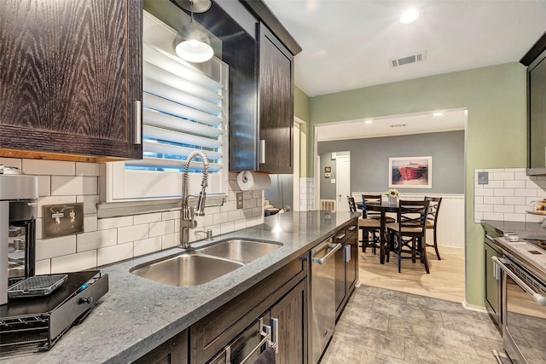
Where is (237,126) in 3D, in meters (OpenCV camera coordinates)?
(-0.26, -0.40, 1.84)

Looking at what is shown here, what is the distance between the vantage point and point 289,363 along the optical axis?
4.32ft

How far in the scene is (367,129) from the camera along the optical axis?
5344 mm

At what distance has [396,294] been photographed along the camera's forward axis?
2893mm

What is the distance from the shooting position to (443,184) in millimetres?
5242

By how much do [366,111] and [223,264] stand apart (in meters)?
2.74

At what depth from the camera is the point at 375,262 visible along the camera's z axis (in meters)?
4.07

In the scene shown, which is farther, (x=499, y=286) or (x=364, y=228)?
(x=364, y=228)

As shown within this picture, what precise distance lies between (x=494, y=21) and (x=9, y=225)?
2966mm

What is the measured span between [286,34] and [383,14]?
73 centimetres

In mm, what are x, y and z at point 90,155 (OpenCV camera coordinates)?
(-564, -82, 785)

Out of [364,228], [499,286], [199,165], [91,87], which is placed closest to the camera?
[91,87]

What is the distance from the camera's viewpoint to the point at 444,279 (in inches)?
131

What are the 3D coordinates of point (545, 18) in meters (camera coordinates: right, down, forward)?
(2.01, -1.21, 1.88)

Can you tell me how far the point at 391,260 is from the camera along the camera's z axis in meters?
4.17

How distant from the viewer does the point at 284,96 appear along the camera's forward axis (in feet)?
7.09

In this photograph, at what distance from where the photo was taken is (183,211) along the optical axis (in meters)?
1.39

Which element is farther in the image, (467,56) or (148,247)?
(467,56)

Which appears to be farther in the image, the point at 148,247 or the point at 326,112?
the point at 326,112

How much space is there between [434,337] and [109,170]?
264cm

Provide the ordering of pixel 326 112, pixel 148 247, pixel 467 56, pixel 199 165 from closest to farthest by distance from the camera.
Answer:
pixel 148 247 → pixel 199 165 → pixel 467 56 → pixel 326 112

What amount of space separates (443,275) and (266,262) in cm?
341

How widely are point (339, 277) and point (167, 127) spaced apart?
1.82m
